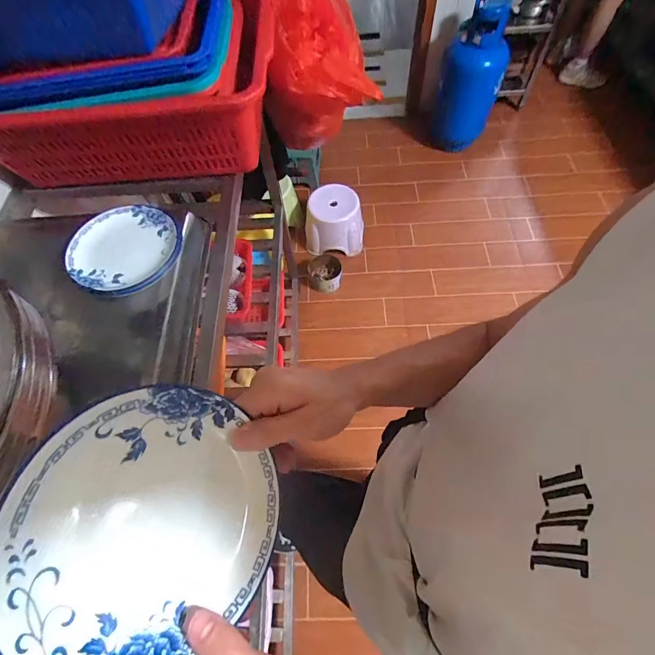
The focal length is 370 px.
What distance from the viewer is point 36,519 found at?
0.193 meters

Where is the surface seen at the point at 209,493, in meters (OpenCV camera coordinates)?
(-0.083, 0.117, 0.257)

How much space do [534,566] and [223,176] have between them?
2.332 ft

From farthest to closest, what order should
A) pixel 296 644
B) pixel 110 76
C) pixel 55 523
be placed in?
pixel 296 644 > pixel 110 76 > pixel 55 523

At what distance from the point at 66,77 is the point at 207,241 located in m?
0.314

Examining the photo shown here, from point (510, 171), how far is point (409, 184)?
553mm

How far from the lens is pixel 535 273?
1665 mm

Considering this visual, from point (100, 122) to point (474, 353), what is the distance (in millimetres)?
638

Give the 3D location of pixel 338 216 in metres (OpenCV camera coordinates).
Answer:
(0.050, -0.495, 1.628)

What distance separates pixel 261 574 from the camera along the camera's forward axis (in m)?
0.253

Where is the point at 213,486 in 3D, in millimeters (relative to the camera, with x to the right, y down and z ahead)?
(-81, 113, 259)

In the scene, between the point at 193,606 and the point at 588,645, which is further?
the point at 193,606

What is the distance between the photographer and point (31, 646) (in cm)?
17.6

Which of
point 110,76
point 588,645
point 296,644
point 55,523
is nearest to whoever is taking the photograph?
point 588,645

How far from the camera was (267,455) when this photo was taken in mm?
281

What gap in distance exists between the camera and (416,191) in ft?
6.717

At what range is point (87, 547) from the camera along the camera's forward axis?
0.207 meters

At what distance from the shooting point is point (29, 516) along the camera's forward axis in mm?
189

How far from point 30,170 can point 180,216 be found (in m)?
0.249

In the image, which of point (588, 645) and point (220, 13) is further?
point (220, 13)

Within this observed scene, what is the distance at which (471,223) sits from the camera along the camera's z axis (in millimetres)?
1800

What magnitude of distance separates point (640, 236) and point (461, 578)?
0.890 feet

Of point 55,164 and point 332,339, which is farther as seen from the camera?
point 332,339
